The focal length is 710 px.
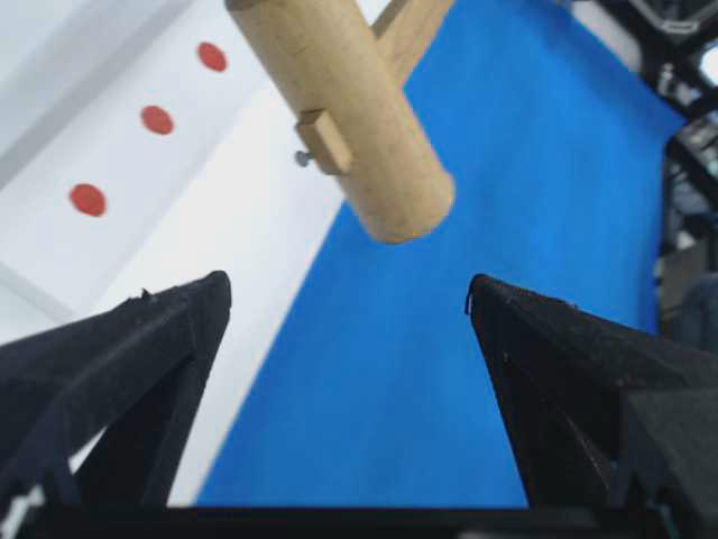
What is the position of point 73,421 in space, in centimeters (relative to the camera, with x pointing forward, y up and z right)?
(9.3, -2.0, -3.6)

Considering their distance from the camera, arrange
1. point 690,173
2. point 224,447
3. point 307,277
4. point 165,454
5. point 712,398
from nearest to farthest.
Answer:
point 712,398 → point 165,454 → point 224,447 → point 307,277 → point 690,173

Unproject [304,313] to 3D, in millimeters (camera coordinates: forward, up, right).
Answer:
(397, -26, -23)

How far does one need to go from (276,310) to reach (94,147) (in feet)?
0.41

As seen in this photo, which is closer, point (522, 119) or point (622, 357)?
point (622, 357)

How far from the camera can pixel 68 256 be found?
31.8 cm

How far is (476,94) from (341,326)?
0.27m

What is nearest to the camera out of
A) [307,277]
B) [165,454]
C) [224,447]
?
[165,454]

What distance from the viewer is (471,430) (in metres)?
0.43

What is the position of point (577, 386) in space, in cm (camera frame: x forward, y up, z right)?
(10.5, -1.8, 3.4)

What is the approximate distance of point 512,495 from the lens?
0.43m

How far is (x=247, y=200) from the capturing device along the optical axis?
0.40m

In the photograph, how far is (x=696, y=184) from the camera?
0.77 metres

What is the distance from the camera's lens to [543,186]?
591 mm

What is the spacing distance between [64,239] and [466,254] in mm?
276

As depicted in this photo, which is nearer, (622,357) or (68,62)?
(622,357)

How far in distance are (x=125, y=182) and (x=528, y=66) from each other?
1.435 ft

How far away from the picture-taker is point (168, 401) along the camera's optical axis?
0.14m

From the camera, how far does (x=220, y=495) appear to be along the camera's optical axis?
327 millimetres

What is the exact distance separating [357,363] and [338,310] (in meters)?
0.03

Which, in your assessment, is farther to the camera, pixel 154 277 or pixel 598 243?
pixel 598 243

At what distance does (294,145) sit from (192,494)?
21.9cm

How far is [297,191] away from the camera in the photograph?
429 millimetres
